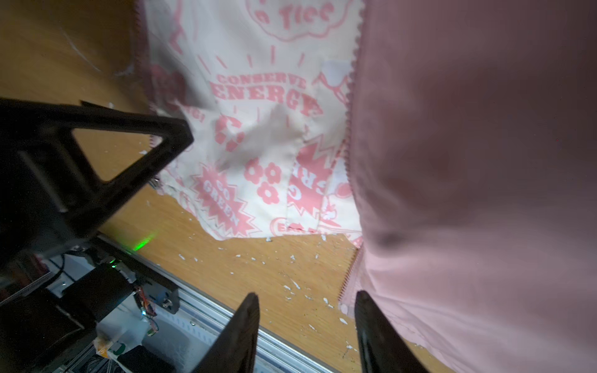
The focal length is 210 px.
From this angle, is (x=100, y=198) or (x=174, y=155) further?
(x=174, y=155)

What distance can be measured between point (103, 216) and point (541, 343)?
0.238 m

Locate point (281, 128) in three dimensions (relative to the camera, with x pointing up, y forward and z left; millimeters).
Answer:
(32, 127, 13)

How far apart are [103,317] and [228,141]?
1.117 feet

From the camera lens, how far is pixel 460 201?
99mm

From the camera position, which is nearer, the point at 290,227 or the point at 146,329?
the point at 290,227

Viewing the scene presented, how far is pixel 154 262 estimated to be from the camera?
31.2 centimetres

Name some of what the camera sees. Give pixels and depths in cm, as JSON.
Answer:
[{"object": "zipper teeth", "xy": [348, 277], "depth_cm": 18.4}]

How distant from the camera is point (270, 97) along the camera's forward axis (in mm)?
127

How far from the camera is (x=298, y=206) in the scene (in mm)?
135

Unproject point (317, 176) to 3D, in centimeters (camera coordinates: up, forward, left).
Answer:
(0.4, 11.8, -0.8)

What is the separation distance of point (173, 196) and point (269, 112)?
0.502 feet

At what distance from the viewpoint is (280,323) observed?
0.262 meters

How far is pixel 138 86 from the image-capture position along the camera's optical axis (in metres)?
0.174

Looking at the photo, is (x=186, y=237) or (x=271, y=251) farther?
(x=186, y=237)

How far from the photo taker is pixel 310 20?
94mm

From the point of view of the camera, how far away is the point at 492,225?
0.099 m

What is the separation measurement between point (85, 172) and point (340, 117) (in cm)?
13.9
